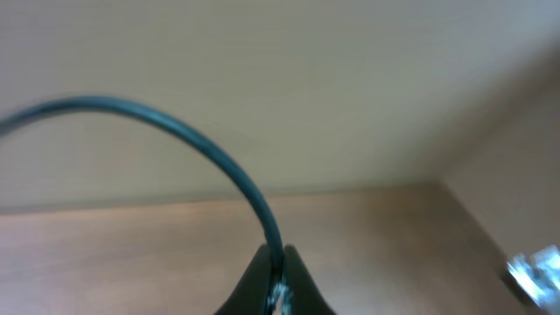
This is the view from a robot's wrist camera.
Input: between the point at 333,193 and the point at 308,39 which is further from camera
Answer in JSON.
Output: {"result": "point at 333,193"}
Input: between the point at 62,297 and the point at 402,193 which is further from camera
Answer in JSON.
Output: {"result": "point at 402,193"}
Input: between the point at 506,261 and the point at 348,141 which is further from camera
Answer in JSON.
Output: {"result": "point at 506,261"}
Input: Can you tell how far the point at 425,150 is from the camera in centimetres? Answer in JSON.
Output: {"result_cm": 77.4}
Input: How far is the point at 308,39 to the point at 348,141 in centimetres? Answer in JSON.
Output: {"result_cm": 27.8}
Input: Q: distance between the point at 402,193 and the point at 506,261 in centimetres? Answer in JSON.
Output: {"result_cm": 36.5}
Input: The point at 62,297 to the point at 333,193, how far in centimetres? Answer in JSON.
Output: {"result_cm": 58.8}
